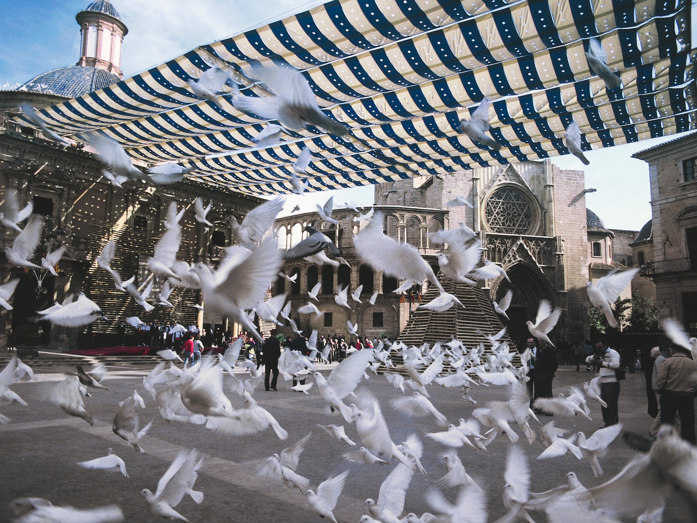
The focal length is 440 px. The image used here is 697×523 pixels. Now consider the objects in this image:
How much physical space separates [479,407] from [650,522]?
229 inches

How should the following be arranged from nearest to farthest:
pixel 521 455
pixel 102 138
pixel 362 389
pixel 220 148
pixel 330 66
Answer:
pixel 521 455
pixel 102 138
pixel 362 389
pixel 330 66
pixel 220 148

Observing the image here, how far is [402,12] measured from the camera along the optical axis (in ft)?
20.8

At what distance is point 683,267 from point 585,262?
52.2ft

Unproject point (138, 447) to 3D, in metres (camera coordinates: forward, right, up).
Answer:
(3.75, -1.84, -1.63)

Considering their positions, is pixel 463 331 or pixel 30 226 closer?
pixel 30 226

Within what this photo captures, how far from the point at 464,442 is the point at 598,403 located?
264 inches

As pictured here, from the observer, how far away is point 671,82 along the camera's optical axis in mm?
6911

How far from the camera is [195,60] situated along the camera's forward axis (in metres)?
7.33

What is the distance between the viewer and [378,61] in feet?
24.3

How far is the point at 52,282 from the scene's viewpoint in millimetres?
19777

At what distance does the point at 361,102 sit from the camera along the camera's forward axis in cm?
869

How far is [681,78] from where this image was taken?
6803 millimetres

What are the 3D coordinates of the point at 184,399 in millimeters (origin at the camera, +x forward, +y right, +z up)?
(2558, -974, -819)

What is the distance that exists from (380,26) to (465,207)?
2856 cm

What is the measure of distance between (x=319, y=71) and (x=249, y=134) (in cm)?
269

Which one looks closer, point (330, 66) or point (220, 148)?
point (330, 66)

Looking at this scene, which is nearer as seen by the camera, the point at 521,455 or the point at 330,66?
the point at 521,455

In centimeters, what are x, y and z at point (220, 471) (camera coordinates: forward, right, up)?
(402, -120, -196)

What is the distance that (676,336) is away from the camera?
3.43 m

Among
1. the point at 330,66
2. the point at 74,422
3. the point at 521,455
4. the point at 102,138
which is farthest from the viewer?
the point at 330,66

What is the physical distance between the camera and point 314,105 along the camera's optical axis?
2.97 m

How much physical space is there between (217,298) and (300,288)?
1419 inches
